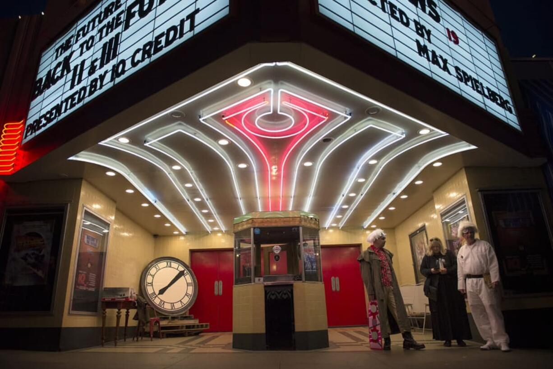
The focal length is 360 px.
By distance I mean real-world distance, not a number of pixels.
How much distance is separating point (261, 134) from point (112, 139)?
212 centimetres

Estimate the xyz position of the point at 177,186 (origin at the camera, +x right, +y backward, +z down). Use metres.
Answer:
(-1.96, -7.09, 0.04)

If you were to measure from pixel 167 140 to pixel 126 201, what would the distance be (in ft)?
10.7

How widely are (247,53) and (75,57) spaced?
11.8 ft

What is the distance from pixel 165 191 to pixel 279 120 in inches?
139

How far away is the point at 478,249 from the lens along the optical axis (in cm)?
466

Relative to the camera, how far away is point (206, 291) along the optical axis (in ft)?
35.5

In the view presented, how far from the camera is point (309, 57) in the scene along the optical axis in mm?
3430

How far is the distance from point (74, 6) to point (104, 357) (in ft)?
18.6

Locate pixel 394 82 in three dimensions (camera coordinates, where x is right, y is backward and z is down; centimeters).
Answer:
(129, -387, -110)

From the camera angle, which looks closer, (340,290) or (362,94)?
(362,94)

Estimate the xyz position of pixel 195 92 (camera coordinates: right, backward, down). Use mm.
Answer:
(-881, -3902, -1010)

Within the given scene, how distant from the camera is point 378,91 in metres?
3.94

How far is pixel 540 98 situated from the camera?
20.3 feet

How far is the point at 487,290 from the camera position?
4457 millimetres

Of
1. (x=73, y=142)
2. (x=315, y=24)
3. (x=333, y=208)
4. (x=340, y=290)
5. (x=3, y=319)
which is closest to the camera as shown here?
(x=315, y=24)

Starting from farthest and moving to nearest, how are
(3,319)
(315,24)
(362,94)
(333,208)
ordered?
1. (333,208)
2. (3,319)
3. (362,94)
4. (315,24)

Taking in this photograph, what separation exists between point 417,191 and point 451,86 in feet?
11.4

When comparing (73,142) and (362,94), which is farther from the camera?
(73,142)

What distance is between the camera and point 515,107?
6027mm

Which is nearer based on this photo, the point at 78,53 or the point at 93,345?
the point at 78,53

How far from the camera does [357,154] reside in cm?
596

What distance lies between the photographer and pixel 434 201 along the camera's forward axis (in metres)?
7.84
